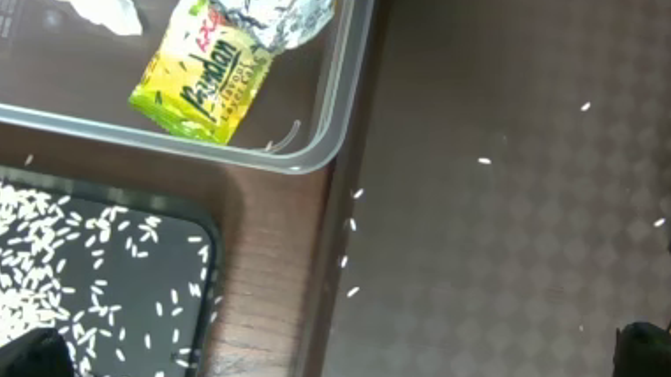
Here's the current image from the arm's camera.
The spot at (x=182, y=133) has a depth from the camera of 0.300 meters.
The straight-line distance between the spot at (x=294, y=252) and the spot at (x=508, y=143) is 0.131 meters.
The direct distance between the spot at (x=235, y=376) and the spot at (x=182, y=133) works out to 0.128 meters.
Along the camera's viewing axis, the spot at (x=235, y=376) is 0.297 meters out.
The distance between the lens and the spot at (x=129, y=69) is 0.302 meters.
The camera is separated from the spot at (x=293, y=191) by 0.305 meters.
